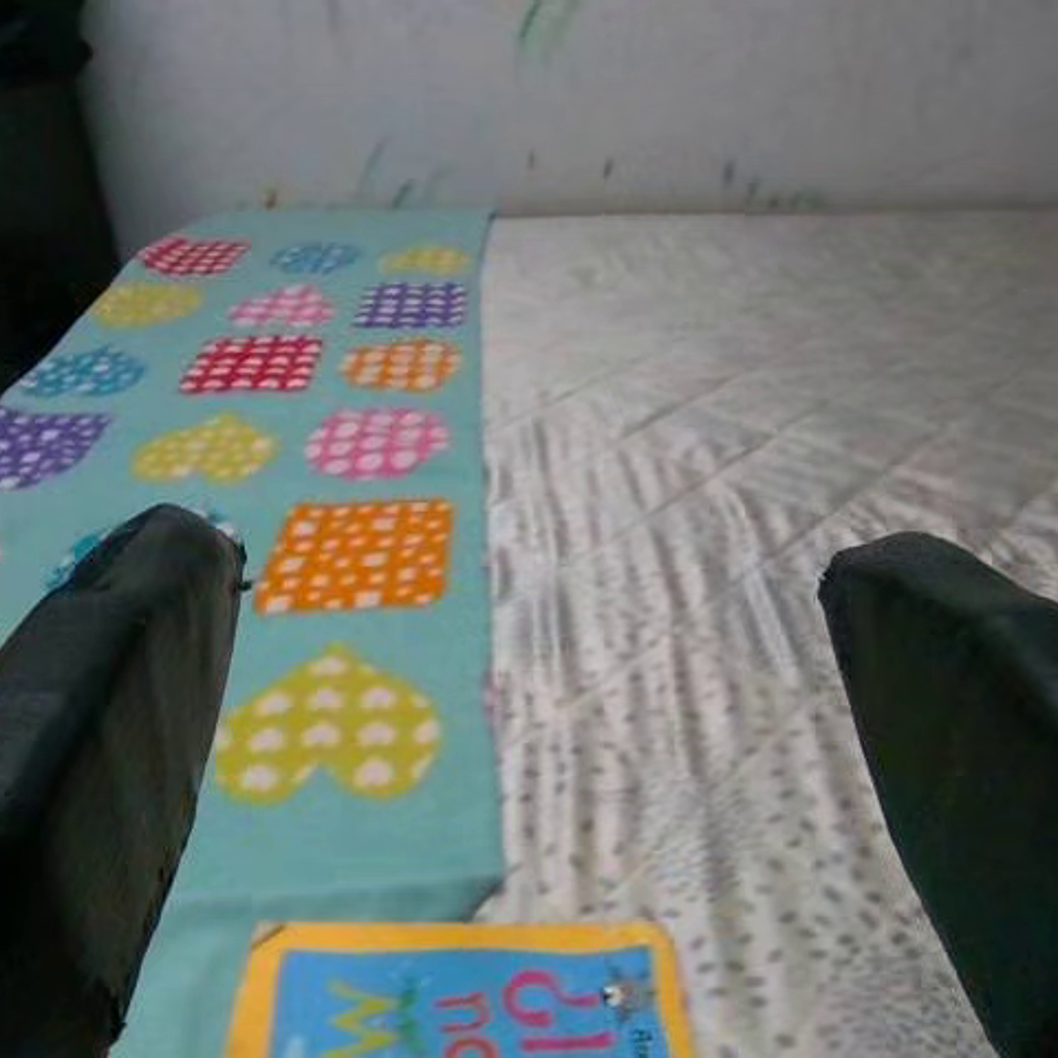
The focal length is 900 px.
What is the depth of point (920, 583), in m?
0.085
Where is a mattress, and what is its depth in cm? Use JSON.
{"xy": [735, 397], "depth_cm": 86.6}
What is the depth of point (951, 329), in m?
0.996
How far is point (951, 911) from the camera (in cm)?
8.1
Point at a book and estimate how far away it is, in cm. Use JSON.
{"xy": [333, 990], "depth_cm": 38.8}
